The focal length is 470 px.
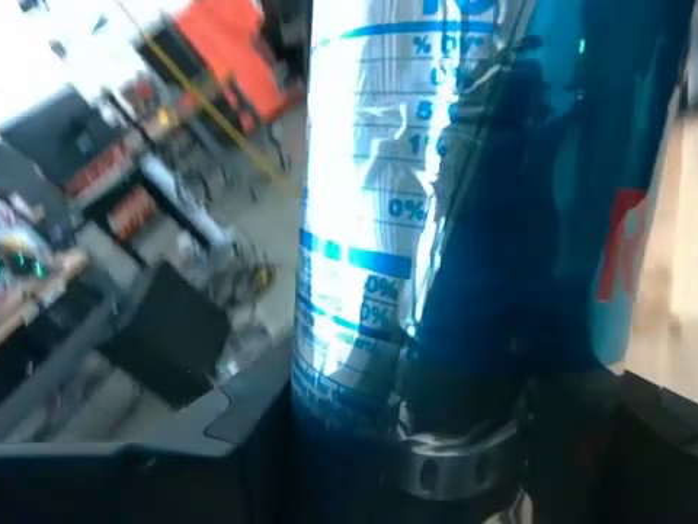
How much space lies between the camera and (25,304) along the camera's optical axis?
7.804ft

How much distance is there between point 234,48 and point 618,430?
4782 mm

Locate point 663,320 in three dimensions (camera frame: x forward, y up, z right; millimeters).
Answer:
(385, -51, 271)

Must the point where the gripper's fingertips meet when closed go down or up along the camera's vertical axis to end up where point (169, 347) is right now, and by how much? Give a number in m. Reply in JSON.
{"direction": "down", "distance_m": 0.384}

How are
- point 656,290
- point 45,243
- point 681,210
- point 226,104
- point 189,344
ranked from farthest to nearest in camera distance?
point 226,104
point 45,243
point 189,344
point 681,210
point 656,290

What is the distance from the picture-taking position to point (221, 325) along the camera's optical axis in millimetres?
2778

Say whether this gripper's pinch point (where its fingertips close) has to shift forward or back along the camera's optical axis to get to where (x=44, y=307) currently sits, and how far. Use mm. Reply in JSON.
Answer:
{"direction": "forward", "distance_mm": 2527}

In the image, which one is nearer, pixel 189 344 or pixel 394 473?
pixel 394 473

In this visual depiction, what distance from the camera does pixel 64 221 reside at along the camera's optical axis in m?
3.142

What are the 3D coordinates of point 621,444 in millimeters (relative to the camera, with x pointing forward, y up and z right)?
(66, -27, 40)

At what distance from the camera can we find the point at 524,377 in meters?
0.060

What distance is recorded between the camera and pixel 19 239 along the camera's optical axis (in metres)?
2.971

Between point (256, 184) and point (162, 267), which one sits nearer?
point (162, 267)

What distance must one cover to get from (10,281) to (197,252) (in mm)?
1193

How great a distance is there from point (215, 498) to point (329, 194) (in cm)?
4.0

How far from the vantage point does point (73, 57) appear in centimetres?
393.9

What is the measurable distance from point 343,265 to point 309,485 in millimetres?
35

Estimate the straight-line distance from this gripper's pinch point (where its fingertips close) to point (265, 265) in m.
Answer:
3.152

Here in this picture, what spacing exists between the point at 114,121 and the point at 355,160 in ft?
11.546

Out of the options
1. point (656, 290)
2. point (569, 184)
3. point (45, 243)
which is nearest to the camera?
point (569, 184)

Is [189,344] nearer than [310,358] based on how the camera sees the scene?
No

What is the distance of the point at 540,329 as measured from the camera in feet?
0.193

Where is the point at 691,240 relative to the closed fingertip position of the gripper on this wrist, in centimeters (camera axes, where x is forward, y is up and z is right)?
(31.8, 4.0, 31.0)

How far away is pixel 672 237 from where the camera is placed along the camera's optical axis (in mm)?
443

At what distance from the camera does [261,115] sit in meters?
4.486

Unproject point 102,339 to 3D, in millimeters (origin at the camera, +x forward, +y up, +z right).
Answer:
(2190, -352, -1108)

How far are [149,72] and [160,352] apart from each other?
302.2 centimetres
